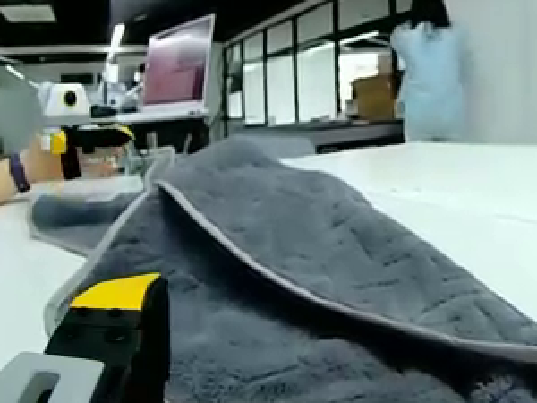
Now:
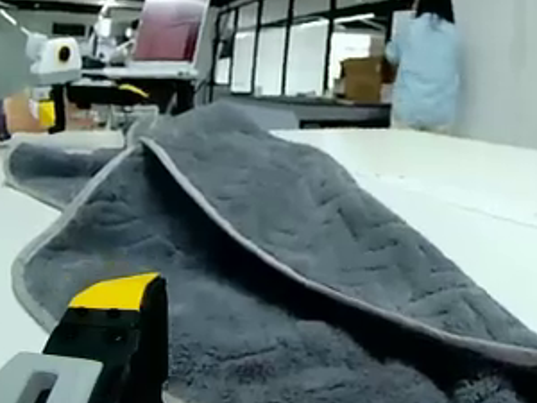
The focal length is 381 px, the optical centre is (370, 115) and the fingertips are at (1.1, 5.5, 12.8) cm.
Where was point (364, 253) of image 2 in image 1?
[378, 269]
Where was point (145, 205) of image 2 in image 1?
[166, 243]
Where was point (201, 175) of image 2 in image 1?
[216, 210]
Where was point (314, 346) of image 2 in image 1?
[334, 362]
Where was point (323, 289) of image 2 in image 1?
[338, 307]
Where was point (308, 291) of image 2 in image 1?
[325, 310]
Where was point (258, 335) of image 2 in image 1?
[280, 356]
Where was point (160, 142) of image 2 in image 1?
[173, 182]
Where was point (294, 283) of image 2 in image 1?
[311, 304]
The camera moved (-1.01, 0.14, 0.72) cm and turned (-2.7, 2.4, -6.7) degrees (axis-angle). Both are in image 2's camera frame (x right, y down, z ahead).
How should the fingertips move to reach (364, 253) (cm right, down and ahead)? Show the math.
Same point in image 1: (378, 269)
Lens distortion: small
With the camera's turn undone = (378, 269) rotated by (2.7, -2.4, 6.7) degrees = (345, 248)
Parallax in x = 345 - 364 = -19 px
Pixels from centre = 345 - 370 = -25 px
Depth = (focal length · move right - pixels from centre · move ahead) / parallax = (381 · (-1.01) - (-25) · 0.72) / (-19) = (-384.81 - (-18)) / (-19) = -366.81 / (-19) = 19.3 cm
Right of the camera ≈ -0.3 cm
Down from the camera ≈ 7.3 cm
From the fingertips = (right, down, depth) - fingertips = (-0.3, 7.3, 19.3) - (1.1, 5.5, 12.8) = (-1.4, 1.8, 6.5) cm
Between the fingers? no
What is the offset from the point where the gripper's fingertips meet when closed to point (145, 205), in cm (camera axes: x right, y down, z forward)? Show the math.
Same point in image 1: (166, 243)
Lens distortion: significant, but it mostly cancels in the depth
With the camera's turn undone = (166, 243) rotated by (2.7, -2.4, 6.7) degrees = (135, 200)
Parallax in x = 135 - 145 = -10 px
Pixels from centre = 135 - 370 = -235 px
Depth = (focal length · move right - pixels from centre · move ahead) / parallax = (381 · (-1.01) - (-235) · 0.72) / (-10) = (-384.81 - (-169.2)) / (-10) = -215.61 / (-10) = 21.6 cm
Right of the camera ≈ -14.9 cm
Down from the camera ≈ 5.9 cm
From the fingertips = (right, down, depth) - fingertips = (-14.9, 5.9, 21.6) - (1.1, 5.5, 12.8) = (-16.0, 0.4, 8.8) cm
Between the fingers? no
